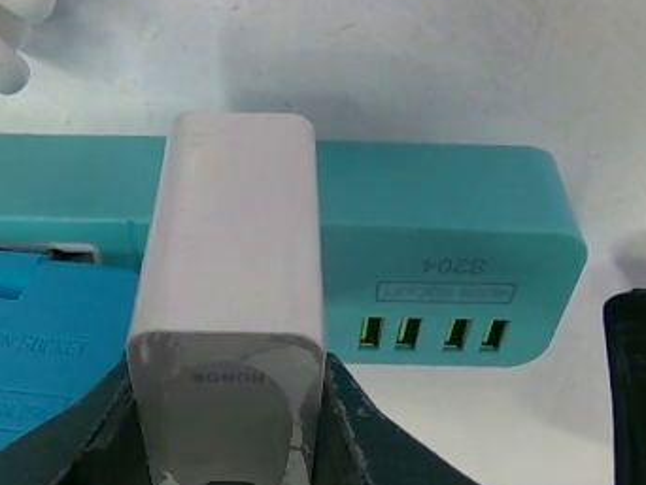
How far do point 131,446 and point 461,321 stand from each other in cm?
10.1

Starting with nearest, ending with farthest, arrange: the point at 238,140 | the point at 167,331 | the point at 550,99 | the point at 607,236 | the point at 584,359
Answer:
the point at 167,331 < the point at 238,140 < the point at 550,99 < the point at 607,236 < the point at 584,359

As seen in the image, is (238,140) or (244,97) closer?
(238,140)

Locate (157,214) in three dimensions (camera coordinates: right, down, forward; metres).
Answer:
(-0.028, -0.005, 0.124)

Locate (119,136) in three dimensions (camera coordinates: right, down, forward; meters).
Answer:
(-0.049, -0.026, 0.177)

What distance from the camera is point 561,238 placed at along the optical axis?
0.550 feet

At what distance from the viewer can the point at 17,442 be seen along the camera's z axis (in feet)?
0.30

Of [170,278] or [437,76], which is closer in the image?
[170,278]

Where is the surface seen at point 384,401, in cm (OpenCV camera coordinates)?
(2.1, 5.6, 25.9)

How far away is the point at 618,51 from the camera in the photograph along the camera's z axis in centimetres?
17.1

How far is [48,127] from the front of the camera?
0.18m

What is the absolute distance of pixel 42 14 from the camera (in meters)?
0.13

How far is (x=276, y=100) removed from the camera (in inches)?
6.91

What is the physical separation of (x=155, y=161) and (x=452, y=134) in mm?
72

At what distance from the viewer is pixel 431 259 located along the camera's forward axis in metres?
0.17

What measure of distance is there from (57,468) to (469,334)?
0.414 feet

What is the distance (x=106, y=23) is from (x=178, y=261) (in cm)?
7.3

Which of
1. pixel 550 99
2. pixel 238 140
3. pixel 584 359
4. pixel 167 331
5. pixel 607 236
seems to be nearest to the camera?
pixel 167 331

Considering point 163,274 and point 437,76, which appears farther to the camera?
point 437,76

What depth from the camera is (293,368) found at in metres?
0.11

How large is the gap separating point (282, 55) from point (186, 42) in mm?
22

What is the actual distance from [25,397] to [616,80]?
145mm

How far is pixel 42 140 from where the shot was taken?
0.569 ft
